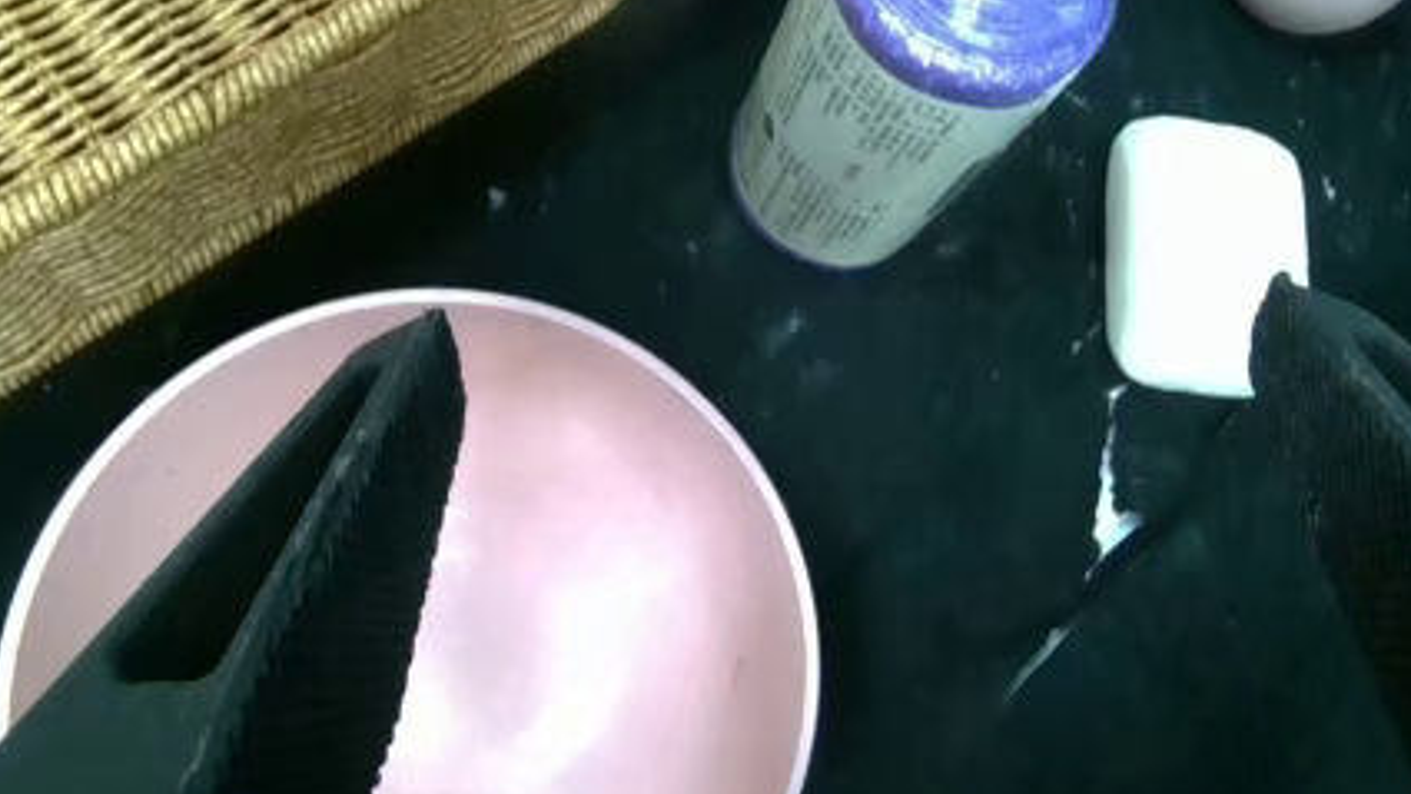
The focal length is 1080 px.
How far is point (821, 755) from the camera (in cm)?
28.3
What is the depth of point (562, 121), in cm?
31.2
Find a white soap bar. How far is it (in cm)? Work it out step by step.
Pixel: (1206, 200)
Edge pixels: (1206, 124), (1206, 393)
Size in pixels = 393 - 124 = 269 px
Real size ~ 8.7 cm
Distance from the camera = focal length * real size / size in pixels = 1080 * 8.7 / 269 = 34.9 cm
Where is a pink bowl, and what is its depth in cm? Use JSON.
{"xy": [602, 742], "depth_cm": 26.7}
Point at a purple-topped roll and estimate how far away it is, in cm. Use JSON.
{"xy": [947, 18], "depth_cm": 21.4}
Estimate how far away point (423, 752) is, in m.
0.261
